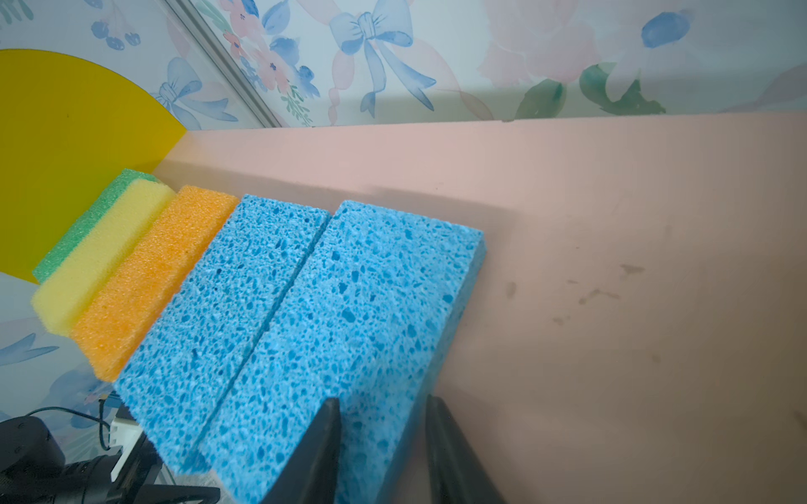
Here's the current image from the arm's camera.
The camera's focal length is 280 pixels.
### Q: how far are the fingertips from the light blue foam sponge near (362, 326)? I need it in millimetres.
Roughly 29 millimeters.

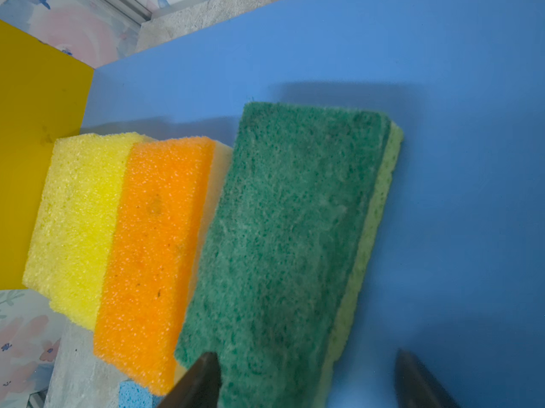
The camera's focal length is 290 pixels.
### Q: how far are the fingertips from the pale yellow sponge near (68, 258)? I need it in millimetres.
Roughly 195 millimeters.

